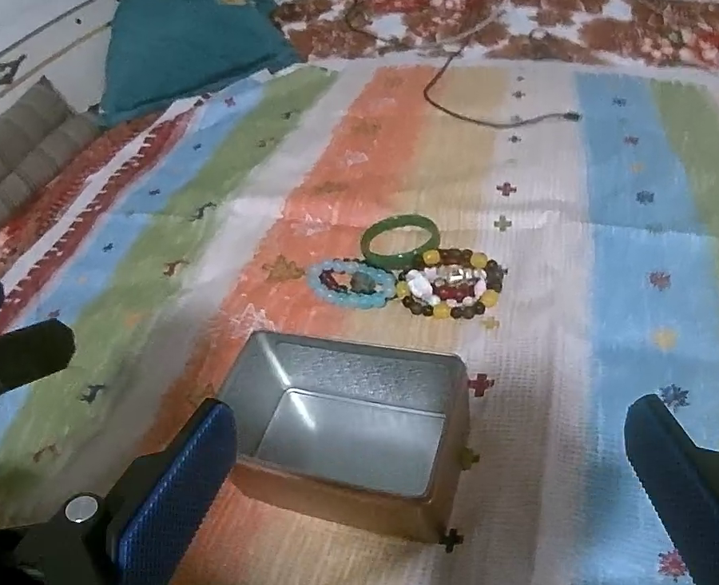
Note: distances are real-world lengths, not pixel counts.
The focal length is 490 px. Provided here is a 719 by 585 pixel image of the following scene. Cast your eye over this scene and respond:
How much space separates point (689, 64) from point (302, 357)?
0.786 metres

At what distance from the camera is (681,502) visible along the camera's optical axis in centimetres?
7.4

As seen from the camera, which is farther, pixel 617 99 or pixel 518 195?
pixel 617 99

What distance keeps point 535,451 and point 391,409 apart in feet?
0.325

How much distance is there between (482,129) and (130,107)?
670mm

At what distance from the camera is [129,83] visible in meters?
0.845

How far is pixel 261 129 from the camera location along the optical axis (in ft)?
2.210

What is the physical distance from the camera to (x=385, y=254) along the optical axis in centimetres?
44.2

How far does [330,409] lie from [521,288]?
0.178m

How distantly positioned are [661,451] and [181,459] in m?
0.099

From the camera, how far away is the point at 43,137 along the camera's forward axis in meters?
0.770

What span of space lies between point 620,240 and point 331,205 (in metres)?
0.287

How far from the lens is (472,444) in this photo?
297 millimetres

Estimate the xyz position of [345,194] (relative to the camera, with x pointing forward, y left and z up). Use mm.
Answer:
(515, 16, 103)

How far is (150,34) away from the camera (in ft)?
2.914

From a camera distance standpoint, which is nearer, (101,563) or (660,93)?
(101,563)

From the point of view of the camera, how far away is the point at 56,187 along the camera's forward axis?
2.325ft

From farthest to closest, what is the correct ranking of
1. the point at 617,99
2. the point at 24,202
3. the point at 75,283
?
the point at 24,202, the point at 617,99, the point at 75,283

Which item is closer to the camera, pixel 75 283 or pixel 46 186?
pixel 75 283

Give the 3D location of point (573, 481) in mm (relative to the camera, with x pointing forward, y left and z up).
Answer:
(258, -123, -115)

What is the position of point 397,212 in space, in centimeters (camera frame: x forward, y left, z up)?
(47.9, -3.7, 7.9)

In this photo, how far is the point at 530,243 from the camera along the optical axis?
1.337 ft

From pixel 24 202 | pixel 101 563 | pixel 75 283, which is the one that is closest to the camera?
pixel 101 563
